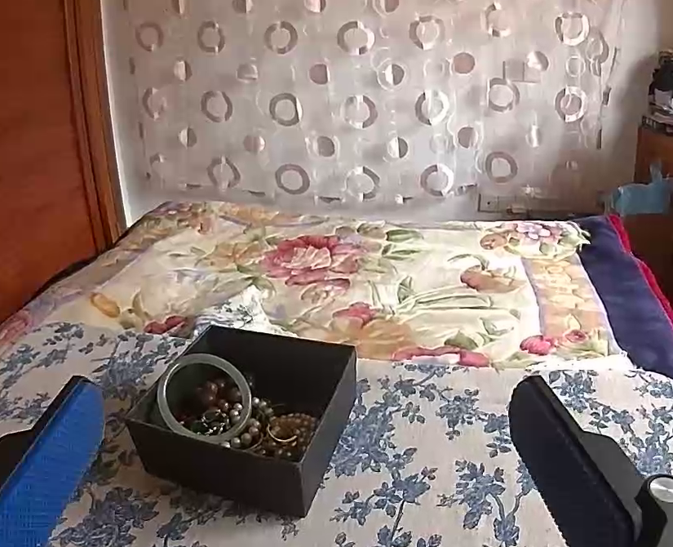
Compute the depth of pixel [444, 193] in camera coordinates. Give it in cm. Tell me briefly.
216.9 cm.
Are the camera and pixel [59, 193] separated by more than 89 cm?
yes
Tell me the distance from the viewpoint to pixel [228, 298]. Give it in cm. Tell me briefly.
I'd estimate 107.6 cm.
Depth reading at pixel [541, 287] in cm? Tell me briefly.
112.2 cm or so.
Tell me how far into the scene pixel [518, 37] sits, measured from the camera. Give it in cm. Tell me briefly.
Roughly 181.3 cm from the viewpoint.
